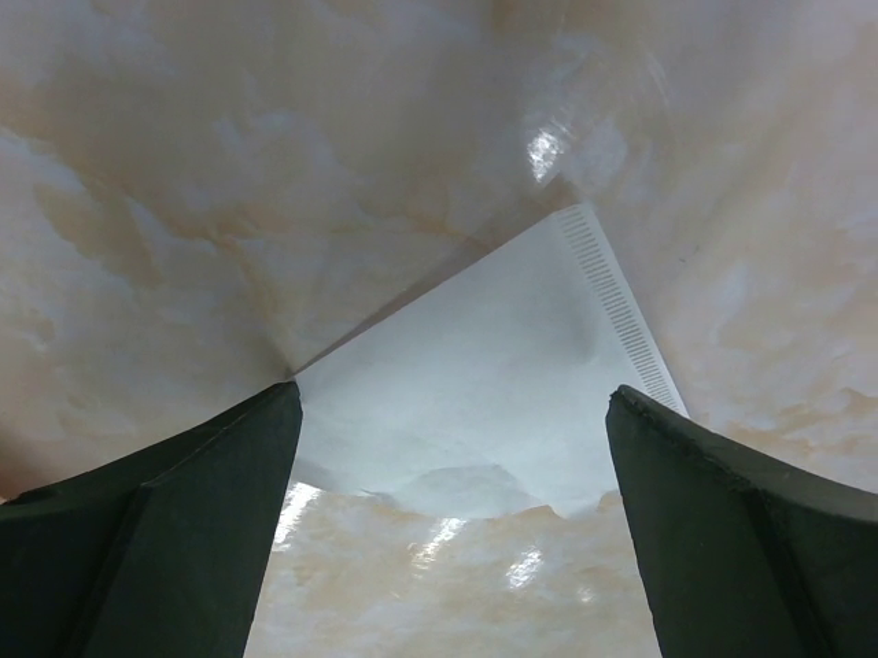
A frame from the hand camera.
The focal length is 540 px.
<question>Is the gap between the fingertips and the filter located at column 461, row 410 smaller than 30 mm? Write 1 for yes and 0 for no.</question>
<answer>1</answer>
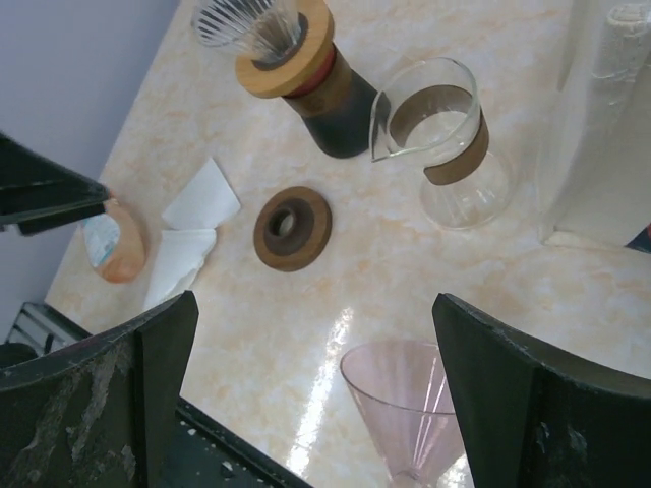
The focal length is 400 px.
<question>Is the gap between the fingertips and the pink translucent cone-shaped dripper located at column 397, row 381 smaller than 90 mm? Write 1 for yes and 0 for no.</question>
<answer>0</answer>
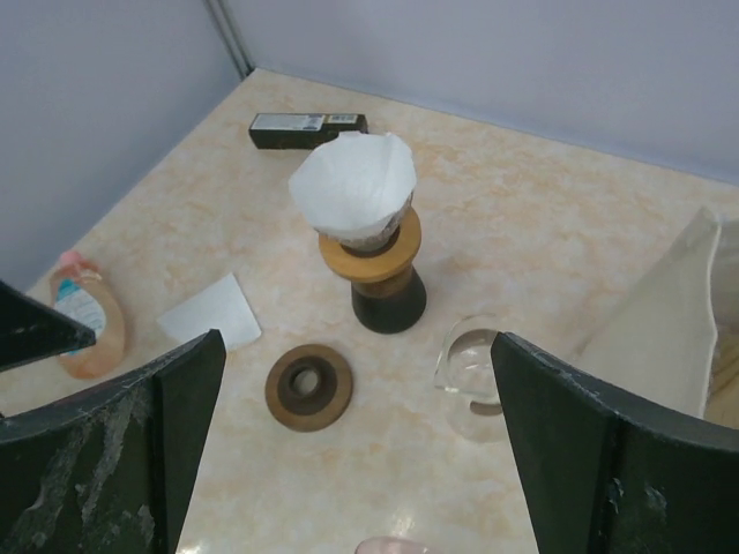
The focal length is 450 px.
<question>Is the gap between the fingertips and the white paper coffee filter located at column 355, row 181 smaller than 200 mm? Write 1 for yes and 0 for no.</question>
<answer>0</answer>
